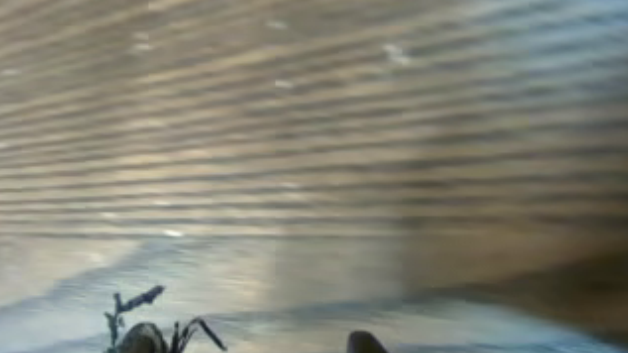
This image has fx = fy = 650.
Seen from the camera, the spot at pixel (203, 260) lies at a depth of 0.14 m.
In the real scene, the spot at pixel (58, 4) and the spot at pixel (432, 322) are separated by 0.10 m, point to point.
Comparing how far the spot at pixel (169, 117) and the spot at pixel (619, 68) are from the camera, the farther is the spot at pixel (169, 117).
